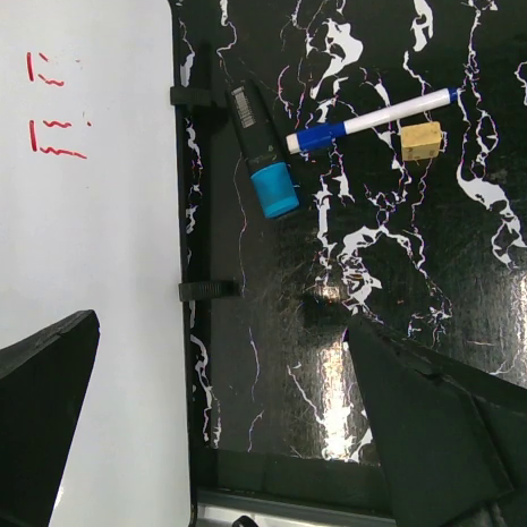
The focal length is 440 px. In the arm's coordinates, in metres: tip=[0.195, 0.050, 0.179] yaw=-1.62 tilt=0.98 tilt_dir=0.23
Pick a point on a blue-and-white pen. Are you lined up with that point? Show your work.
Blue-and-white pen: at (319, 136)
Where the gripper would land if it went straight down: (319, 299)
Error right in the picture ≈ 0.002 m
Error up in the picture ≈ 0.113 m
Picture right, in the arm's axes = (cos(yaw), sin(yaw)) = (cos(-1.62), sin(-1.62)) = (-0.049, -0.999)
Picture up, in the arm's axes = (-sin(yaw), cos(yaw)) = (0.999, -0.049)
Move = error right * picture right + error up * picture up = 0.002 * (-0.049, -0.999) + 0.113 * (0.999, -0.049) = (0.113, -0.008) m
Goal = tip + move = (0.195, 0.050) + (0.113, -0.008) = (0.308, 0.042) m
Distance to move = sqrt(0.113^2 + (-0.008)^2) = 0.113 m
Lined up (within 0.02 m)? 0.113 >= 0.02, so no
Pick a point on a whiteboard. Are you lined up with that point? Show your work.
Whiteboard: at (28, 206)
Where the gripper would land if it went straight down: (319, 299)
Error right in the picture ≈ -0.157 m
Error up in the picture ≈ 0.056 m
Picture right, in the arm's axes = (cos(yaw), sin(yaw)) = (cos(-1.62), sin(-1.62)) = (-0.049, -0.999)
Picture up, in the arm's axes = (-sin(yaw), cos(yaw)) = (0.999, -0.049)
Move = error right * picture right + error up * picture up = -0.157 * (-0.049, -0.999) + 0.056 * (0.999, -0.049) = (0.064, 0.154) m
Goal = tip + move = (0.195, 0.050) + (0.064, 0.154) = (0.259, 0.204) m
Distance to move = sqrt(0.064^2 + 0.154^2) = 0.167 m
Lined up (within 0.02 m)? 0.167 >= 0.02, so no
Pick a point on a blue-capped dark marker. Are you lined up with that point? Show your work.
Blue-capped dark marker: at (263, 153)
Where the gripper would land if it went straight down: (319, 299)
Error right in the picture ≈ -0.037 m
Error up in the picture ≈ 0.103 m
Picture right, in the arm's axes = (cos(yaw), sin(yaw)) = (cos(-1.62), sin(-1.62)) = (-0.049, -0.999)
Picture up, in the arm's axes = (-sin(yaw), cos(yaw)) = (0.999, -0.049)
Move = error right * picture right + error up * picture up = -0.037 * (-0.049, -0.999) + 0.103 * (0.999, -0.049) = (0.105, 0.032) m
Goal = tip + move = (0.195, 0.050) + (0.105, 0.032) = (0.300, 0.082) m
Distance to move = sqrt(0.105^2 + 0.032^2) = 0.110 m
Lined up (within 0.02 m)? 0.110 >= 0.02, so no
